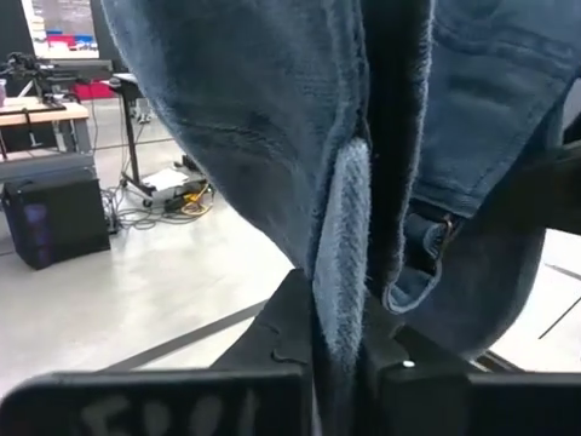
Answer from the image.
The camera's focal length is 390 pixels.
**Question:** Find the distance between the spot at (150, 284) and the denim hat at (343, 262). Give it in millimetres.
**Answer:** Around 2461 mm.

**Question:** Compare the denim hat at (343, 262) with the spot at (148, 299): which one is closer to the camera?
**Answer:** The denim hat at (343, 262), by the look of it.

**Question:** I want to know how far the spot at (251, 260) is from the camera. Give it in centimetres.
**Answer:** 263.1 cm or so.

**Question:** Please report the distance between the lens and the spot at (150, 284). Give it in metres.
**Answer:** Its depth is about 2.351 m.

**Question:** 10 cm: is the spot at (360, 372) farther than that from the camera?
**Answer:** nope

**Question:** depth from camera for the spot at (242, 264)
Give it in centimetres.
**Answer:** The spot at (242, 264) sits about 257.8 cm away.

